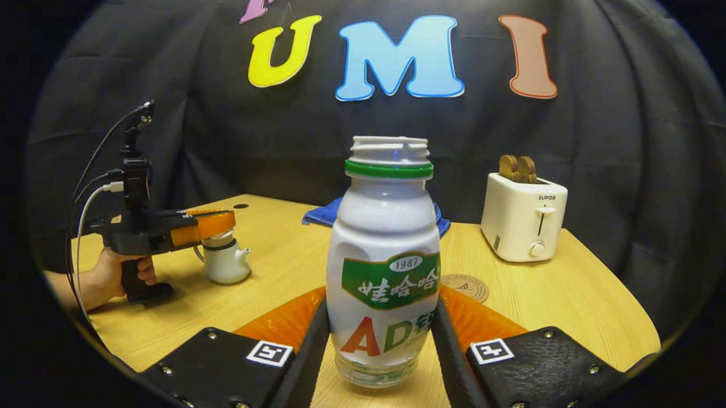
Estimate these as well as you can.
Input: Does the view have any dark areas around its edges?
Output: Yes, the corners are black and the scene looks curved, as if shot through a fisheye lens.
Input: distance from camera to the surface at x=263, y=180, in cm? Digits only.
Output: 75.4
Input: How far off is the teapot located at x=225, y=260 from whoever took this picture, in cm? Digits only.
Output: 30.3
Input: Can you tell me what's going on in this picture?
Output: A gripper's jaws are around a white bottle with a green label above a wooden table, with a toaster, a small white pot, a hand holding another gripper device, and colorful letters on a dark cloth backdrop behind it.
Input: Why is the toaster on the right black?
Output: The toaster isn't black; it's white.
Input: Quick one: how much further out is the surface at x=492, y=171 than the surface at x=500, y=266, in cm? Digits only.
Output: 17.4
